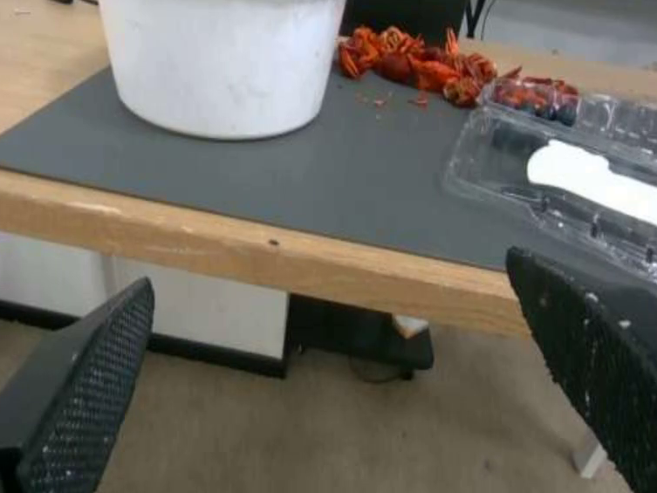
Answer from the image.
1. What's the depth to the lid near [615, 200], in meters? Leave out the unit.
0.297
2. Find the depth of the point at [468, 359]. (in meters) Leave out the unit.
1.394
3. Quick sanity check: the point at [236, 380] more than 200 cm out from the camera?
no
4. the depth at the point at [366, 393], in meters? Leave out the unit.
1.221
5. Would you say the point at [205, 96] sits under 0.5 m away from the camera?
yes
